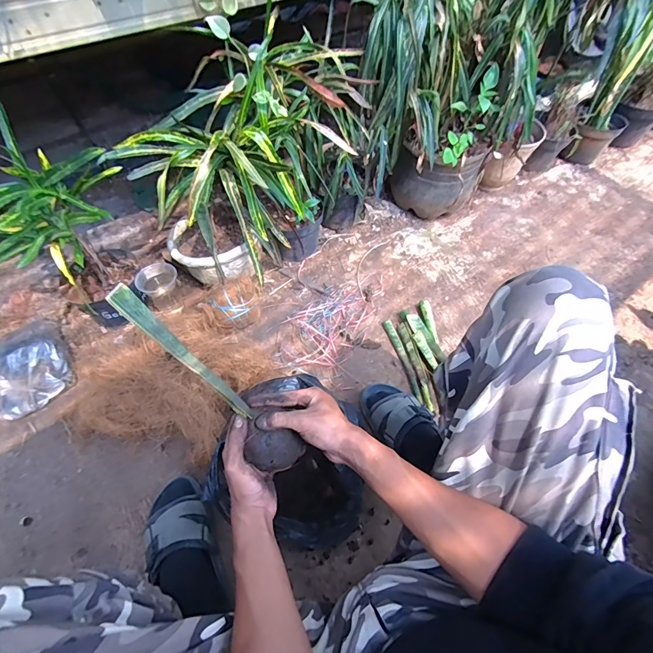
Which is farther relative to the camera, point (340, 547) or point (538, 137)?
point (538, 137)

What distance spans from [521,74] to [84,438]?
3.849ft

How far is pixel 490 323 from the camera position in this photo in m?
0.393

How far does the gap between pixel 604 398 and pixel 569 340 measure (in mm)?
63

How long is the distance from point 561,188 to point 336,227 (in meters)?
0.729

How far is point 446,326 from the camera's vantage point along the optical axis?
2.922 feet

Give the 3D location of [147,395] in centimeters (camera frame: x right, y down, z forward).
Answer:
(-35.7, 13.7, 74.1)

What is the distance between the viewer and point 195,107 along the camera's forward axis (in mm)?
711

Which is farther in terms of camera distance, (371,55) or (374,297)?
(374,297)

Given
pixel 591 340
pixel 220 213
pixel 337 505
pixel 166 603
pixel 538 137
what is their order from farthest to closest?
pixel 538 137, pixel 220 213, pixel 337 505, pixel 166 603, pixel 591 340

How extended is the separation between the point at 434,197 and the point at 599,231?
489mm

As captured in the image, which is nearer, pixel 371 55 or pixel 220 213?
pixel 371 55

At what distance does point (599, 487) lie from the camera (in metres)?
0.332

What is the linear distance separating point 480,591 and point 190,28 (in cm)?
89.4

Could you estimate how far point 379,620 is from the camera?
1.140 ft

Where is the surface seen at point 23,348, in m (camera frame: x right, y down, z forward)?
(-0.623, 0.045, 0.764)

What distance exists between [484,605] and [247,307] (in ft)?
2.167

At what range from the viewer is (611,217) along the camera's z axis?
1.074 meters

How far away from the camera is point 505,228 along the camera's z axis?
3.539ft

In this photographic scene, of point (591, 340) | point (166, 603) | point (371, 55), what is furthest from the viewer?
point (371, 55)

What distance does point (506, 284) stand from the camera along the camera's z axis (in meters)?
0.383

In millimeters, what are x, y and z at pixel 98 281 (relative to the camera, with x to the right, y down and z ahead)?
(-513, -101, 837)

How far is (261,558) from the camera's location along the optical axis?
1.258ft
